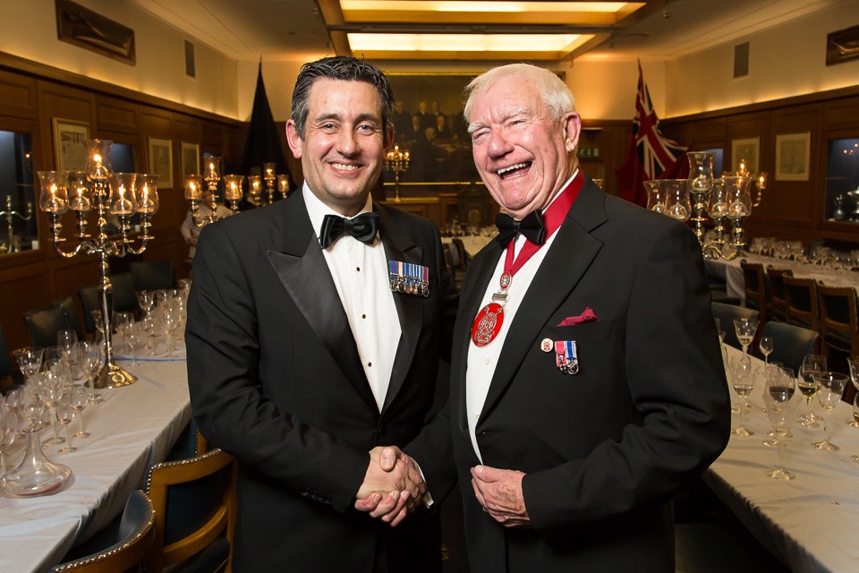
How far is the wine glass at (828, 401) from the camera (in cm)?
246.1
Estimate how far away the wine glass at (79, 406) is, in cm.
265.8
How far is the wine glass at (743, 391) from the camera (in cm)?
259.4
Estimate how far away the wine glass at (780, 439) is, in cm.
229.1
